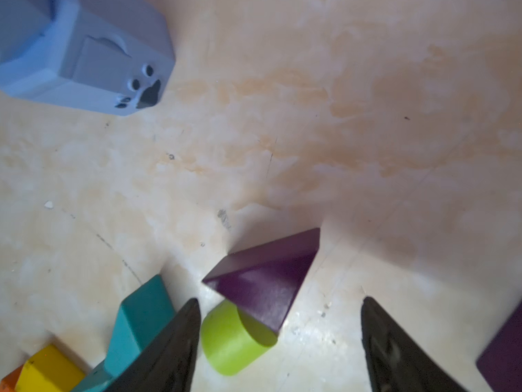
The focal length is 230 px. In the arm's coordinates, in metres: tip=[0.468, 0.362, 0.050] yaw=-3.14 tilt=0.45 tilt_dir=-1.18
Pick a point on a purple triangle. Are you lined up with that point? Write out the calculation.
Purple triangle: pixel (263, 276)
Spot straight below the gripper: (280, 307)
Error right in the image ~ -0.008 m
Error up in the image ~ 0.013 m
Image right, in the arm's axes = (cos(yaw), sin(yaw)) = (cos(-3.14), sin(-3.14)) = (-1.000, -0.002)
Image up, in the arm's axes = (-sin(yaw), cos(yaw)) = (0.002, -1.000)
Move = error right * image right + error up * image up = -0.008 * (-1.000, -0.002) + 0.013 * (0.002, -1.000) = (0.008, -0.013) m
New position = tip + move = (0.468, 0.362) + (0.008, -0.013) = (0.476, 0.349) m
Distance to move = sqrt(0.008**2 + (-0.013)**2) = 0.015 m
Lined up (within 0.02 m)? 0.015 < 0.02, so yes
